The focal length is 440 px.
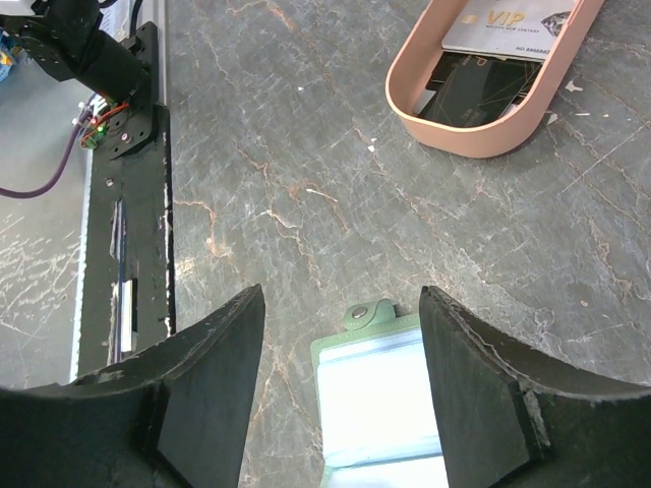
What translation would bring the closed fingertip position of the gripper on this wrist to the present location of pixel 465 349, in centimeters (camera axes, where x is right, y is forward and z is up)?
(2.5, -5.6, -0.5)

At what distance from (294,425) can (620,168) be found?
261mm

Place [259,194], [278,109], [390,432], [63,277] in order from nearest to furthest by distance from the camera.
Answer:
[390,432] → [259,194] → [278,109] → [63,277]

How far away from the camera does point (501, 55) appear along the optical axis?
0.31 m

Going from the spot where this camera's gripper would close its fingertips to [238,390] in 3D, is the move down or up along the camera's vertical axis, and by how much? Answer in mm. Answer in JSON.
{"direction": "down", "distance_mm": 20}

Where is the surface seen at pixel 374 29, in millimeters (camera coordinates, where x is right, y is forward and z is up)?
(44, 385, 189)

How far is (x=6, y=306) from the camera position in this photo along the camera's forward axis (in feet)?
1.71

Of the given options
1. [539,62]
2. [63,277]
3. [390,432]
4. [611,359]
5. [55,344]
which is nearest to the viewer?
[611,359]

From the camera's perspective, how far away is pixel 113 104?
52.9cm

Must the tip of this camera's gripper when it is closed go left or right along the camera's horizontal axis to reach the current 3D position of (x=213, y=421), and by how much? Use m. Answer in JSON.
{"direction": "left", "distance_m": 0.029}

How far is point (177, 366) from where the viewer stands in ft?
0.27

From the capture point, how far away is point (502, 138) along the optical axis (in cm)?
27.3

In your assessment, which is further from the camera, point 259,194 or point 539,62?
point 259,194

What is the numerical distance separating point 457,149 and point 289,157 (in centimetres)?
15.0

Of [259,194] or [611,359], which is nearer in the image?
[611,359]

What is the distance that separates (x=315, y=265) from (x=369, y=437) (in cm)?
12.7

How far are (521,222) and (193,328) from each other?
22.4 centimetres

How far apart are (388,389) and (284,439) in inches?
3.38

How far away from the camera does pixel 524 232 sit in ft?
0.86

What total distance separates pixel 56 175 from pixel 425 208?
0.45 metres

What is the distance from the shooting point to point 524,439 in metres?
0.06

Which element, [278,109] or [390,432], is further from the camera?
[278,109]

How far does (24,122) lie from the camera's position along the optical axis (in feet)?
2.21

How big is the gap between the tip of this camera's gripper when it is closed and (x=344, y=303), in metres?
0.16

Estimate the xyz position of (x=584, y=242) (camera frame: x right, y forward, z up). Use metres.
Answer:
(0.149, 0.245, 0.001)

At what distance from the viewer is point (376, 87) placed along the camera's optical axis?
36.1 centimetres

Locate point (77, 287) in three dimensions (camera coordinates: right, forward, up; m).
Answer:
(-0.256, 0.466, -0.045)
